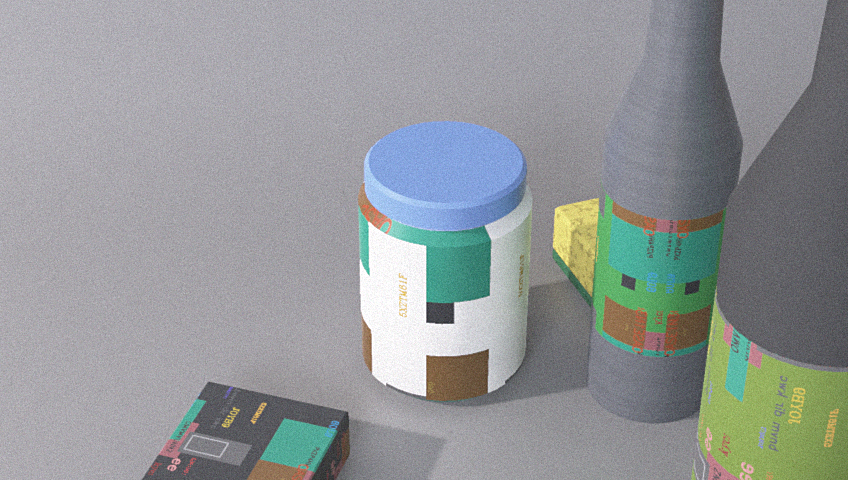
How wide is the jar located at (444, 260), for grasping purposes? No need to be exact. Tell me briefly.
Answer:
The jar located at (444, 260): about 78 mm.
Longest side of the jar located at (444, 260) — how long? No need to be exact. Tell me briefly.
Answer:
Around 132 mm long.
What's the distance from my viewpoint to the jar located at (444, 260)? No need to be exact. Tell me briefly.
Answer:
709 mm.
